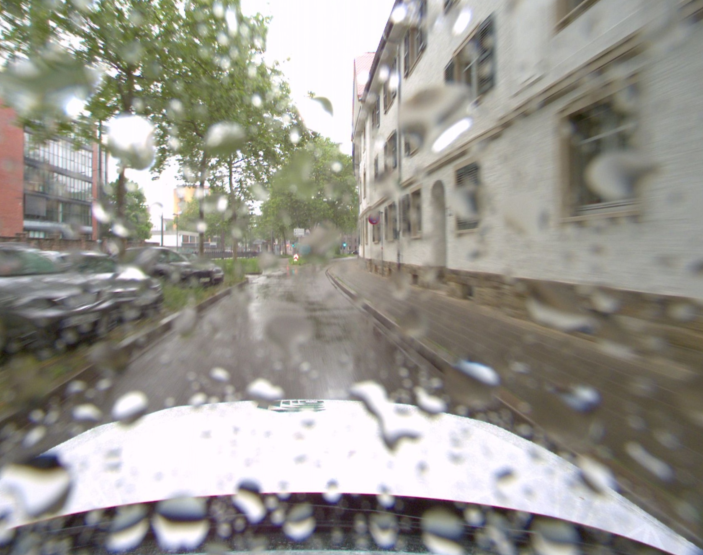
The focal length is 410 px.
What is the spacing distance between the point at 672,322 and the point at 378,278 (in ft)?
41.6

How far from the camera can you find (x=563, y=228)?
6.80 metres

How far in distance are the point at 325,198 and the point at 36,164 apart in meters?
34.4

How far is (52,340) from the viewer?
16.0 feet

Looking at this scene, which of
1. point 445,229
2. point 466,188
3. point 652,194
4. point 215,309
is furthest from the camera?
point 445,229

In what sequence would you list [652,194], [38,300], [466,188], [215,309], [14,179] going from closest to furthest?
[38,300], [652,194], [215,309], [466,188], [14,179]

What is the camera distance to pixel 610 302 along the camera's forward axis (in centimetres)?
589

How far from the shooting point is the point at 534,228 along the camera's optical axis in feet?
24.6

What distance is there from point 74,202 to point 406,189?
44.7 metres

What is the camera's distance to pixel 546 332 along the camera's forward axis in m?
6.62

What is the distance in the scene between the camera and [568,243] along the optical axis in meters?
6.72

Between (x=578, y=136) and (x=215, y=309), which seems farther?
(x=215, y=309)

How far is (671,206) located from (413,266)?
31.6ft

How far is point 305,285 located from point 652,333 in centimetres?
4772

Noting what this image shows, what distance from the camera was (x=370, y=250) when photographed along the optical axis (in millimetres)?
24264

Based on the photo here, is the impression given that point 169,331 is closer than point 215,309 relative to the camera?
Yes

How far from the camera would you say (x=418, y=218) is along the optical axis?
48.9 feet

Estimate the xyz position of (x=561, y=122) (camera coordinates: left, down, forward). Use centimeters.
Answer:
(-313, -236, 666)

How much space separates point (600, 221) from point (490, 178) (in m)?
3.46

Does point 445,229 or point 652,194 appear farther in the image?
point 445,229

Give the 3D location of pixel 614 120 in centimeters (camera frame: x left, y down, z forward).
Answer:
(-348, -212, 602)

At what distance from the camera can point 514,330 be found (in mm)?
6829

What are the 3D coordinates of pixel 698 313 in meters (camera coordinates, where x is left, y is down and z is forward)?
(-3.44, 0.33, 4.80)
